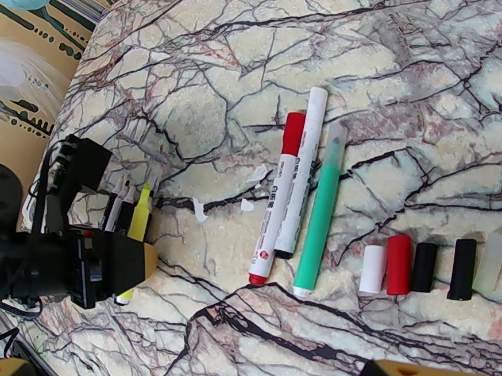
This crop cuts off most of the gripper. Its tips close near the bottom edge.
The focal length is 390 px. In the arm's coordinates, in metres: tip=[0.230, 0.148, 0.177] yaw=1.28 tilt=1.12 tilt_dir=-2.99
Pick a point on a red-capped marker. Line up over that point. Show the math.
Red-capped marker: pixel (275, 199)
Spot straight below the gripper: (389, 338)
Offset right in the picture ≈ -0.074 m
Offset up in the picture ≈ 0.118 m
Picture right, in the arm's axes = (cos(yaw), sin(yaw)) = (cos(1.28), sin(1.28)) = (0.287, 0.958)
Picture up, in the arm's axes = (-sin(yaw), cos(yaw)) = (-0.958, 0.287)
Move = offset right · picture right + offset up · picture up = -0.074 · (0.287, 0.958) + 0.118 · (-0.958, 0.287) = (-0.134, -0.037) m
Goal = tip + move = (0.230, 0.148) + (-0.134, -0.037) = (0.096, 0.111) m
Length of the move = √((-0.134)² + (-0.037)²) = 0.139 m
Lined up before the move (within 0.02 m)? 0.139 ≥ 0.02, so no
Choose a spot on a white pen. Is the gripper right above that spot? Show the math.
White pen: pixel (304, 165)
Spot straight below the gripper: (389, 338)
Offset right in the picture ≈ -0.046 m
Offset up in the picture ≈ 0.140 m
Picture right, in the arm's axes = (cos(yaw), sin(yaw)) = (cos(1.28), sin(1.28)) = (0.287, 0.958)
Picture up, in the arm's axes = (-sin(yaw), cos(yaw)) = (-0.958, 0.287)
Move = offset right · picture right + offset up · picture up = -0.046 · (0.287, 0.958) + 0.140 · (-0.958, 0.287) = (-0.147, -0.004) m
Goal = tip + move = (0.230, 0.148) + (-0.147, -0.004) = (0.083, 0.144) m
Length of the move = √((-0.147)² + (-0.004)²) = 0.147 m
Lined up (within 0.02 m)? 0.147 ≥ 0.02, so no
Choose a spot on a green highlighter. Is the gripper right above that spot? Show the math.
Green highlighter: pixel (324, 211)
Spot straight below the gripper: (389, 338)
Offset right in the picture ≈ -0.036 m
Offset up in the picture ≈ 0.099 m
Picture right, in the arm's axes = (cos(yaw), sin(yaw)) = (cos(1.28), sin(1.28)) = (0.287, 0.958)
Picture up, in the arm's axes = (-sin(yaw), cos(yaw)) = (-0.958, 0.287)
Move = offset right · picture right + offset up · picture up = -0.036 · (0.287, 0.958) + 0.099 · (-0.958, 0.287) = (-0.105, -0.006) m
Goal = tip + move = (0.230, 0.148) + (-0.105, -0.006) = (0.125, 0.142) m
Length of the move = √((-0.105)² + (-0.006)²) = 0.105 m
Lined up (within 0.02 m)? 0.105 ≥ 0.02, so no
